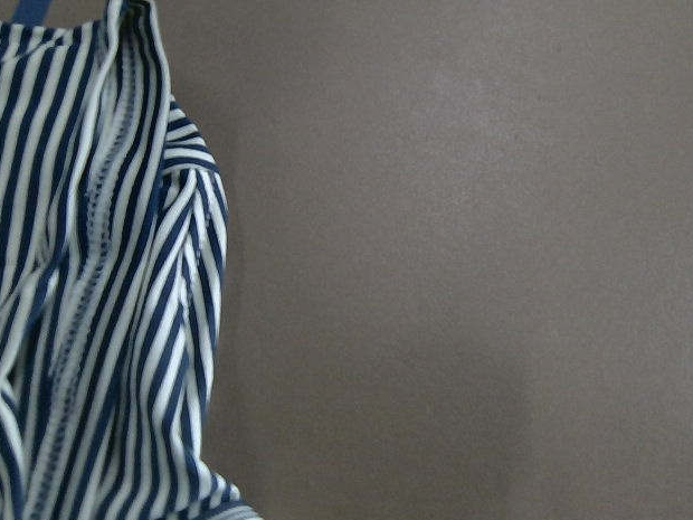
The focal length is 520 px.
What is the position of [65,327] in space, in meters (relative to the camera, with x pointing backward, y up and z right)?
(-0.155, -0.020, -0.084)

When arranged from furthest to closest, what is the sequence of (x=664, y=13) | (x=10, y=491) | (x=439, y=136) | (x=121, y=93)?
(x=664, y=13)
(x=439, y=136)
(x=121, y=93)
(x=10, y=491)

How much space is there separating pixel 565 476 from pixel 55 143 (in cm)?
20.0

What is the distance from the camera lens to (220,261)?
6.47 inches

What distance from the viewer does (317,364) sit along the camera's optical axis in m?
0.170

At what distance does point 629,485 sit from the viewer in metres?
0.178

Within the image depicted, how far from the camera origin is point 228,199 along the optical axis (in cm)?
17.6

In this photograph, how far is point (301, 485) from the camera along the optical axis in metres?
0.162

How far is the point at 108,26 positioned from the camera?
169 millimetres

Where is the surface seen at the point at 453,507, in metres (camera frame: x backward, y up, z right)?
(-0.168, -0.080, 0.035)

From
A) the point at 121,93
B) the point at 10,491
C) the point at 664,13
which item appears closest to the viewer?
the point at 10,491

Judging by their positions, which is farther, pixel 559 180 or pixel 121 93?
pixel 559 180

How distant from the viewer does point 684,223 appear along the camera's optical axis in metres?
0.203

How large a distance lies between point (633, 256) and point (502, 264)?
0.054 m

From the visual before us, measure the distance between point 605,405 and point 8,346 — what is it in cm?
19.6

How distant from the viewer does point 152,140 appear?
6.49 inches

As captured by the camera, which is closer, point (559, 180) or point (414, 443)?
point (414, 443)

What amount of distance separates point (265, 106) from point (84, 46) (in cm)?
6.2

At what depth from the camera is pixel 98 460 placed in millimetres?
148

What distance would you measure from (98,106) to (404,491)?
15.9 centimetres

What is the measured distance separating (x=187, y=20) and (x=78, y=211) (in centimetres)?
8.1

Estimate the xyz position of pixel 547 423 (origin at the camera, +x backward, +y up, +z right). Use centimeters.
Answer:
(-17.8, -5.6, 6.9)

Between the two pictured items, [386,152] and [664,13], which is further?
[664,13]
